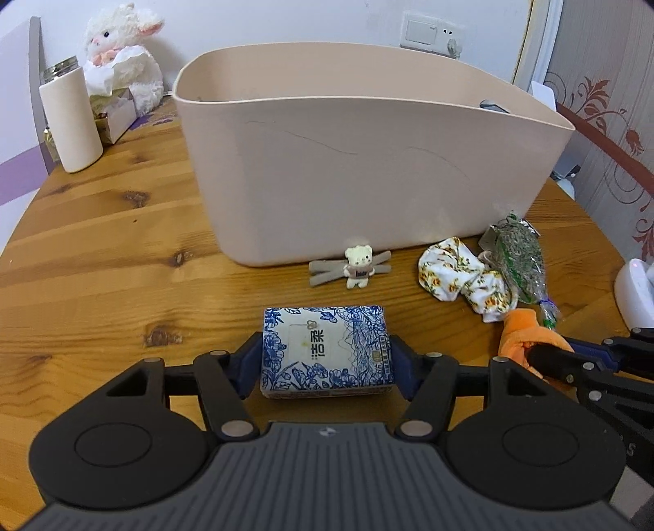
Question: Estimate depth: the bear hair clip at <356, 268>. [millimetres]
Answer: About 188 millimetres.

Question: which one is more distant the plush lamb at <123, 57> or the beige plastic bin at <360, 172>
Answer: The plush lamb is the more distant one.

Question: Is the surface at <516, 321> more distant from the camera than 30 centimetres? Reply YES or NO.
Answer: NO

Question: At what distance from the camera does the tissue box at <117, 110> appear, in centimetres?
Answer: I'd estimate 32.4 centimetres.

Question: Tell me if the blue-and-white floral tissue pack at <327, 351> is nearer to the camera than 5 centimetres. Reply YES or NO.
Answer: NO

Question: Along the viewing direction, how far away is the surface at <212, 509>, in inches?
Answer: The camera is 1.4 inches from the surface at <212, 509>.

